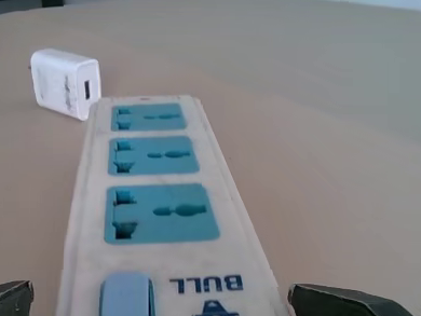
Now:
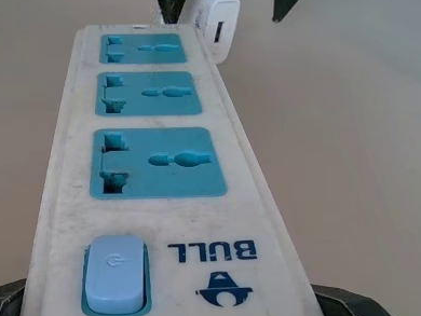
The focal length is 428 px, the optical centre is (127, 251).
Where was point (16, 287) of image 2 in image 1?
on the gripper
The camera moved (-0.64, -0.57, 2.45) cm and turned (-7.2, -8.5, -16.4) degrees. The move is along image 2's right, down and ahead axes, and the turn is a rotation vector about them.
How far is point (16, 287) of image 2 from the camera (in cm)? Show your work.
Same point in image 1: it moves with the camera, so can't triangulate
Depth ≈ 8.7 cm
